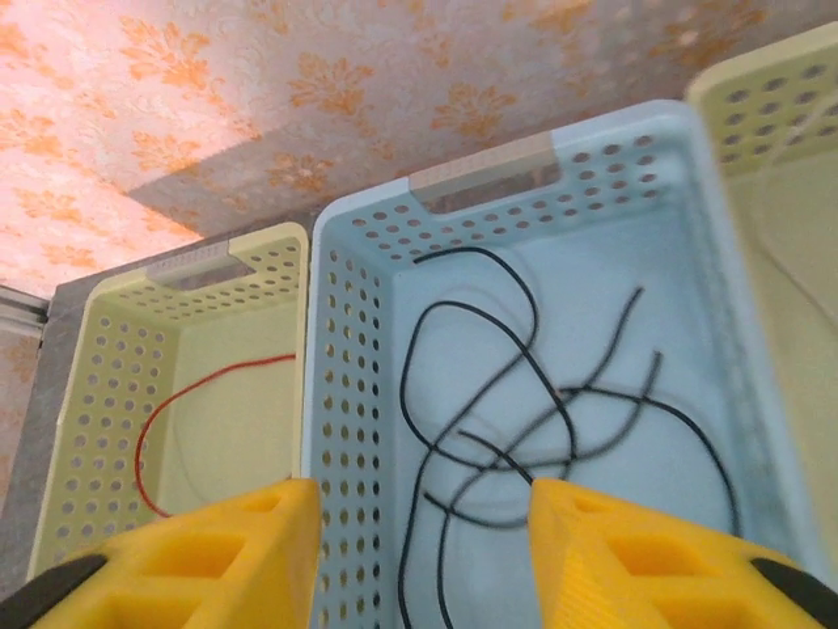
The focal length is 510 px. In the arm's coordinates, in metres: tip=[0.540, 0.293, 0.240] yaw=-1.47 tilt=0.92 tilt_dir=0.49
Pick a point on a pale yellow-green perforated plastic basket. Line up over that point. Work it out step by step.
Pale yellow-green perforated plastic basket: pixel (170, 321)
Spot straight below the gripper: (603, 507)
Offset right in the picture: about -0.329 m
Offset up in the picture: about 0.148 m
Picture right, in the arm's axes = (cos(yaw), sin(yaw)) = (cos(-1.47), sin(-1.47)) = (0.101, -0.995)
Picture up, in the arm's axes = (-sin(yaw), cos(yaw)) = (0.995, 0.101)
Move = offset right * picture right + offset up * picture up = -0.329 * (0.101, -0.995) + 0.148 * (0.995, 0.101) = (0.114, 0.342) m
New position = tip + move = (0.540, 0.293) + (0.114, 0.342) = (0.654, 0.635) m
Distance to move = sqrt(0.114^2 + 0.342^2) = 0.360 m
Lined up before moving (within 0.02 m)? 0.360 >= 0.02, so no
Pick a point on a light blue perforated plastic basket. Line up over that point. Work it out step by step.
Light blue perforated plastic basket: pixel (633, 216)
Spot straight below the gripper: (603, 507)
Offset right in the picture: about 0.037 m
Offset up in the picture: about 0.161 m
Picture right, in the arm's axes = (cos(yaw), sin(yaw)) = (cos(-1.47), sin(-1.47)) = (0.101, -0.995)
Picture up, in the arm's axes = (-sin(yaw), cos(yaw)) = (0.995, 0.101)
Move = offset right * picture right + offset up * picture up = 0.037 * (0.101, -0.995) + 0.161 * (0.995, 0.101) = (0.164, -0.021) m
New position = tip + move = (0.540, 0.293) + (0.164, -0.021) = (0.704, 0.272) m
Distance to move = sqrt(0.164^2 + (-0.021)^2) = 0.165 m
Lined up before moving (within 0.02 m)? 0.165 >= 0.02, so no
